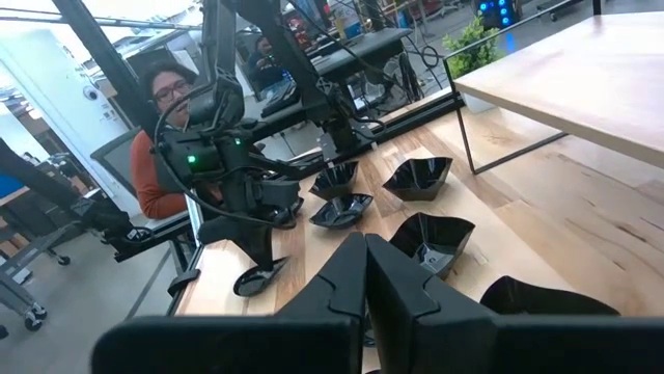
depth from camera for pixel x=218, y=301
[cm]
about 49.6 cm

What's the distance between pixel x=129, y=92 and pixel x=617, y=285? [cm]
about 77.4 cm

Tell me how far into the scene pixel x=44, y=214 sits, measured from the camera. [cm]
about 339.8 cm

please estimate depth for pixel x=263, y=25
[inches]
about 23.9 in

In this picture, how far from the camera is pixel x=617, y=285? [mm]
about 283 mm

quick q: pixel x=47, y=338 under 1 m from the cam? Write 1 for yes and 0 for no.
0

